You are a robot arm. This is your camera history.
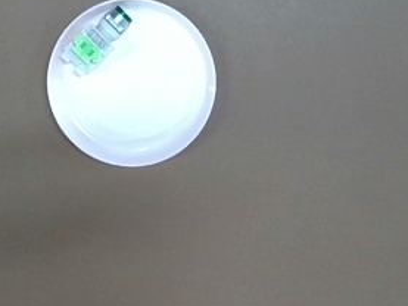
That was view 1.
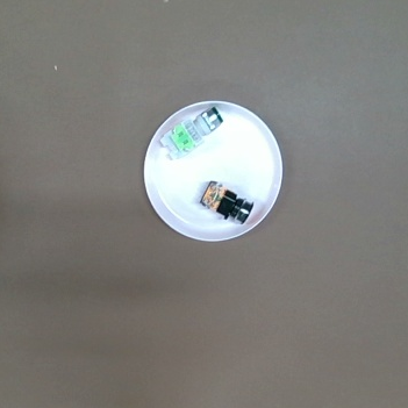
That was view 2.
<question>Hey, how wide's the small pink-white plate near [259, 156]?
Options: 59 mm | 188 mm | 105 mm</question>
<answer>188 mm</answer>
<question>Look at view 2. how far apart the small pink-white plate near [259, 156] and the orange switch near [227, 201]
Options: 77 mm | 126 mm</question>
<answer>77 mm</answer>
